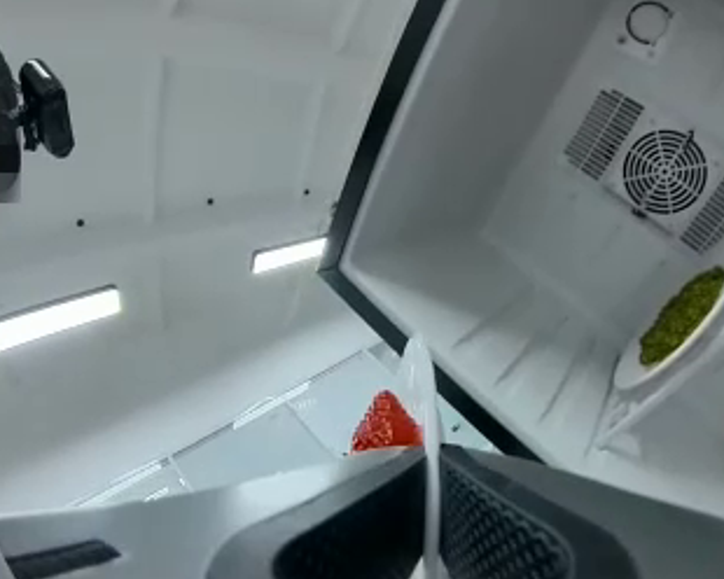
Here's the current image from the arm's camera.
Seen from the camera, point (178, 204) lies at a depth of 2.9 meters.
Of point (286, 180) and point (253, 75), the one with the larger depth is point (286, 180).
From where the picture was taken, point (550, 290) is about 0.4 meters away.
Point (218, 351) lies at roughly 3.5 meters from the camera.
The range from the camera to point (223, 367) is 3.4 meters.
